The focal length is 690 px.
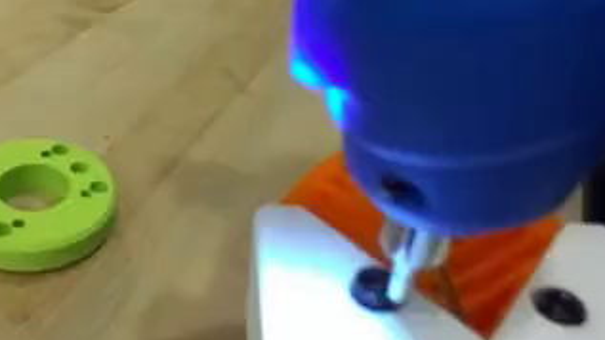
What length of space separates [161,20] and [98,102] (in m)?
0.130

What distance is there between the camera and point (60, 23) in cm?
51.5

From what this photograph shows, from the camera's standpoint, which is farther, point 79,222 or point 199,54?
point 199,54

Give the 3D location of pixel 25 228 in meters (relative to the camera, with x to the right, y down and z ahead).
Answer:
(-0.135, 0.029, 0.329)

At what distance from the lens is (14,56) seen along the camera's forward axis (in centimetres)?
46.8

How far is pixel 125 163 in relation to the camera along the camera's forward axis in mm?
411

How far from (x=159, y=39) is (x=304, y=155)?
163 millimetres

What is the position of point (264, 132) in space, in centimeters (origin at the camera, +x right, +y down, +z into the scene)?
(-2.6, -2.5, 46.7)

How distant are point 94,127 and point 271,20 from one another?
8.76 inches

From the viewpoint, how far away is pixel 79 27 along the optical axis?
516 millimetres

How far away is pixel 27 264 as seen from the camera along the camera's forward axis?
1.067 ft

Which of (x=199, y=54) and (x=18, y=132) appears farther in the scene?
(x=199, y=54)

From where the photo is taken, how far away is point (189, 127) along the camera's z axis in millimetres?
452

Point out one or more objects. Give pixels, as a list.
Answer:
- dark screw [376, 289]

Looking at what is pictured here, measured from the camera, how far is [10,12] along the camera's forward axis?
1.679 feet

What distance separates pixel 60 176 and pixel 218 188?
94mm

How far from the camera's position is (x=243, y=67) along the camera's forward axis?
52.4 centimetres
